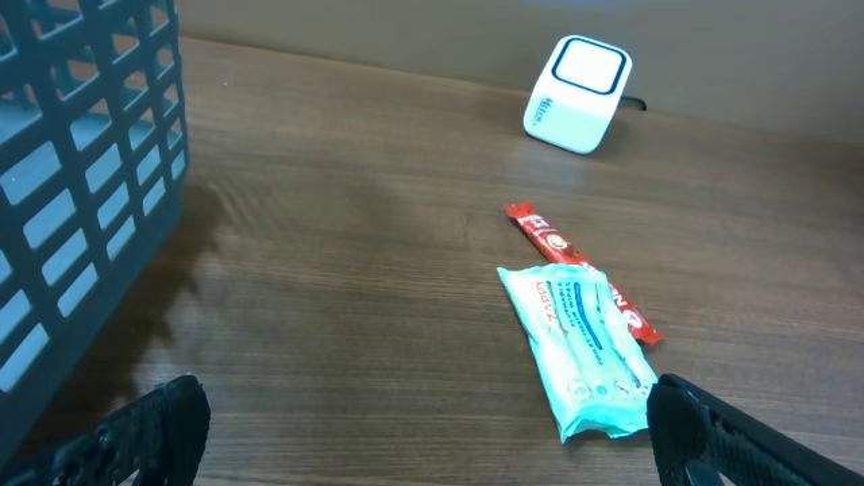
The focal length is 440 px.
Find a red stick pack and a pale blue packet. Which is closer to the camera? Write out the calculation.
Red stick pack: pixel (556, 249), depth ≈ 35.1 cm
Pale blue packet: pixel (598, 377), depth ≈ 25.2 cm
Compare the depths: 25.2 < 35.1
Closer to the camera: pale blue packet
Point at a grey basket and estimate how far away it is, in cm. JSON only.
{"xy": [95, 143], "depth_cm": 19.1}
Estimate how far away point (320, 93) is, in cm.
49.5
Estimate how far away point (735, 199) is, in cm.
48.5
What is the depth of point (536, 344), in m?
0.268
